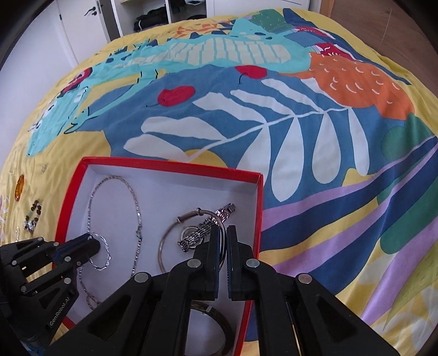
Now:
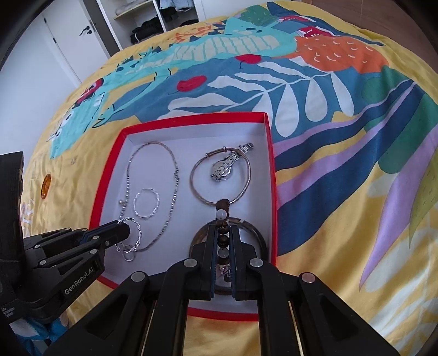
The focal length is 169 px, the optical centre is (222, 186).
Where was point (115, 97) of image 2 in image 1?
[94, 97]
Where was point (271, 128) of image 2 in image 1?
[265, 184]
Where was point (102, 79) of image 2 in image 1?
[91, 68]
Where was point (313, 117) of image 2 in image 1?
[321, 174]
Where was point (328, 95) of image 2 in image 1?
[343, 141]
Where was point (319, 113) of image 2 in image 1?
[328, 170]
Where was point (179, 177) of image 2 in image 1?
[142, 236]
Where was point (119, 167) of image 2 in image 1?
[79, 204]
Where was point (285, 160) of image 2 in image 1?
[274, 236]
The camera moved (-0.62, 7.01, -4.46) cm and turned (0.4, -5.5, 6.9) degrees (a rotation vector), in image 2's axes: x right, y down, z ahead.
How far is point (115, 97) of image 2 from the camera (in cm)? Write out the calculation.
In image 1: (94, 97)
Lens distortion: too large to triangulate
Depth ≈ 34.4 cm
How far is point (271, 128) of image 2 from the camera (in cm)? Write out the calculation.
In image 1: (265, 184)
Lens distortion: too large to triangulate
Depth ≈ 20.4 cm
